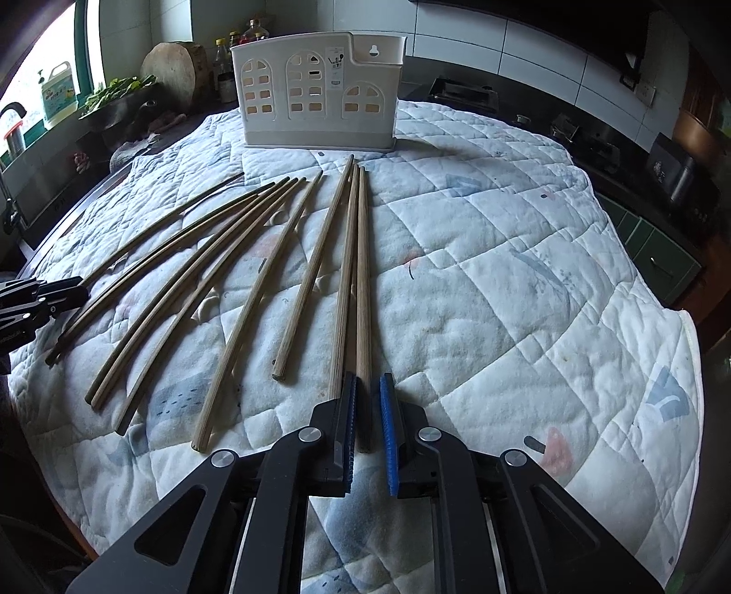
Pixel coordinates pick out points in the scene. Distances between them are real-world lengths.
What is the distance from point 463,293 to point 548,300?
0.216ft

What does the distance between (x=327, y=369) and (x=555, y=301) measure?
0.156 m

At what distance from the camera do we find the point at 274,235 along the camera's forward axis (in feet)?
0.613

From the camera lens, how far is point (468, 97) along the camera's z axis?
23.54 inches

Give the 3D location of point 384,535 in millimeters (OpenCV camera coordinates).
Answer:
(8, 90, 86)

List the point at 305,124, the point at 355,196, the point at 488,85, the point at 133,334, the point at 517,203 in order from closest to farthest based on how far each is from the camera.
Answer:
the point at 133,334, the point at 355,196, the point at 517,203, the point at 305,124, the point at 488,85

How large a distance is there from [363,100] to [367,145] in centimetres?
5.5

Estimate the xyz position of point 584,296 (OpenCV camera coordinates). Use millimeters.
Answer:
(168, -12, 167)

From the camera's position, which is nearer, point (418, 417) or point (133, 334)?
point (418, 417)

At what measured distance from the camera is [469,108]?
0.607m

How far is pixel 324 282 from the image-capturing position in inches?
6.44

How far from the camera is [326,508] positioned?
0.093 meters

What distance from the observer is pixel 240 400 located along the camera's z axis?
0.120 meters

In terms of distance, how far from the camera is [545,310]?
158mm

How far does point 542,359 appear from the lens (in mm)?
137

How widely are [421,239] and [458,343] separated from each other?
0.083 m

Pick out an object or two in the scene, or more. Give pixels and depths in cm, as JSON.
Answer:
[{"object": "white utensil holder", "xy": [320, 92], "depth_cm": 22.7}, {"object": "white quilted cloth", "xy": [502, 283], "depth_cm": 16.9}]

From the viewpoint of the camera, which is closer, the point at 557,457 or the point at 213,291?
the point at 557,457
